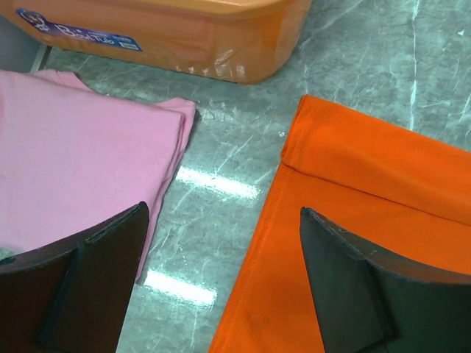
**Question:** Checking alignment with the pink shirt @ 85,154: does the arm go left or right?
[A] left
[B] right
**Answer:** [A]

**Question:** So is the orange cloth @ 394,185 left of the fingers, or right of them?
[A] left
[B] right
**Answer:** [B]

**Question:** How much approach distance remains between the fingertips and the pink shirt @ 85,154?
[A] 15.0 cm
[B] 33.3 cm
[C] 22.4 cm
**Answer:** [A]

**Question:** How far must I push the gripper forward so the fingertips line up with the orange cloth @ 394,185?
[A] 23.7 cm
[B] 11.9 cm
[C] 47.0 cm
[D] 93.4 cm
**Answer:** [B]

